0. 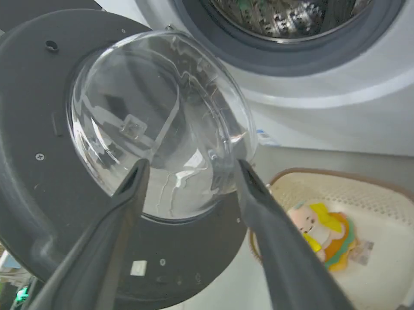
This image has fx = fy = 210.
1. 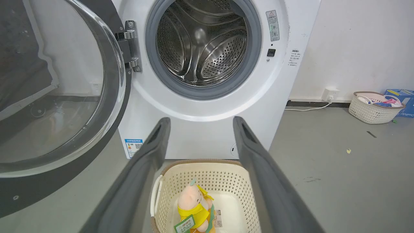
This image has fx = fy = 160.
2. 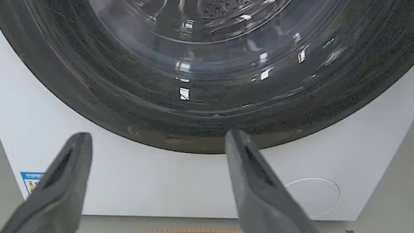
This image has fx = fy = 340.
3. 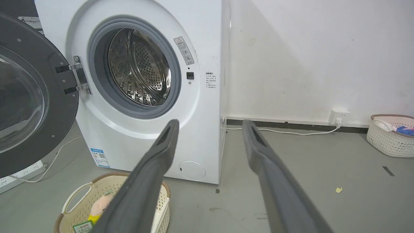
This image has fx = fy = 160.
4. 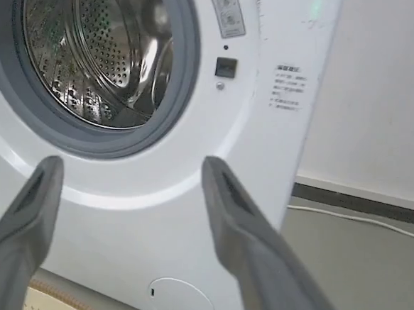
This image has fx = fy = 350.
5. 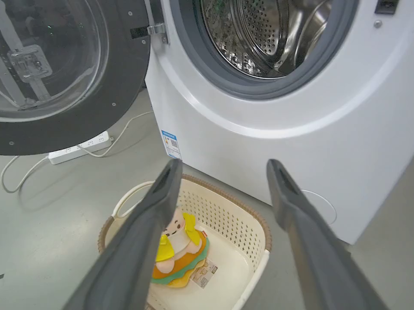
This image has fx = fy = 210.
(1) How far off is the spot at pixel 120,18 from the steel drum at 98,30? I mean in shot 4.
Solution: approx. 5.8 cm
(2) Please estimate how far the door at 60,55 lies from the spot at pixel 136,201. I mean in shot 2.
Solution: approx. 30.3 cm
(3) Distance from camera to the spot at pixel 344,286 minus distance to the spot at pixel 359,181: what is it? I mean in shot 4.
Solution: approx. -19.1 cm
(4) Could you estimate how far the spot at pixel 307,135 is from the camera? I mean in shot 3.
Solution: approx. 99.2 cm
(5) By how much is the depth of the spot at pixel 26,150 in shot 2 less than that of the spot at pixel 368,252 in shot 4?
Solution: 40.7 cm
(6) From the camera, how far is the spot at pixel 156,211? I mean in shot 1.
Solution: approx. 39.0 cm
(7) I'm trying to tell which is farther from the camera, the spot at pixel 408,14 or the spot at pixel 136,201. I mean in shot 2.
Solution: the spot at pixel 136,201
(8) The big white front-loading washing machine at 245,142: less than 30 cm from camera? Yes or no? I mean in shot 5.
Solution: no
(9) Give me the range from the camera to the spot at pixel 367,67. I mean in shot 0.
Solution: approx. 32.7 cm
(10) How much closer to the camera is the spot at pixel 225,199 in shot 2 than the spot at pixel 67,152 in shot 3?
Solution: 34.2 cm
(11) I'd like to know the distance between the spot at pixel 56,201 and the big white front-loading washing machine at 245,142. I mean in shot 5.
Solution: approx. 65.6 cm
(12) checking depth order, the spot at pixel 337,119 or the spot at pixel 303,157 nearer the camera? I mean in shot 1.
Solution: the spot at pixel 303,157
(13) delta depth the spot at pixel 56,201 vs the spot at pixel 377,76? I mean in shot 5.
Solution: approx. 44.7 cm
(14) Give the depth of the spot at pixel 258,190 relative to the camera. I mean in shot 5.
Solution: approx. 55.4 cm
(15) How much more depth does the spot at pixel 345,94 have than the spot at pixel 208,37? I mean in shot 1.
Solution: approx. 38.1 cm
